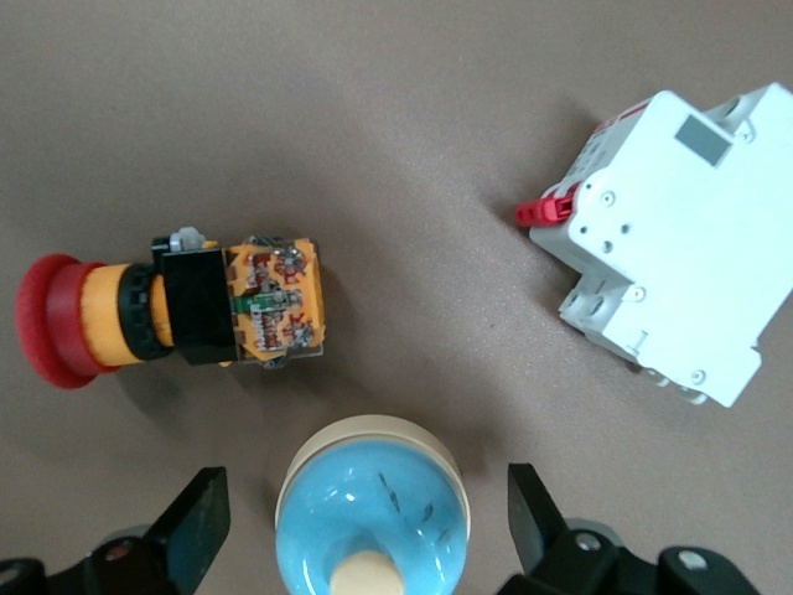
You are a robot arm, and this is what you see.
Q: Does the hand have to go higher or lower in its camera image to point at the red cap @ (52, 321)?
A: Up.
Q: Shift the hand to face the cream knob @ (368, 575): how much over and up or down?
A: Right by 0.002 m, down by 0.009 m.
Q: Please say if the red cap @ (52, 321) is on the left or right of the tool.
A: Left.
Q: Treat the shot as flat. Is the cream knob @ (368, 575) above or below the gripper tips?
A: Below.
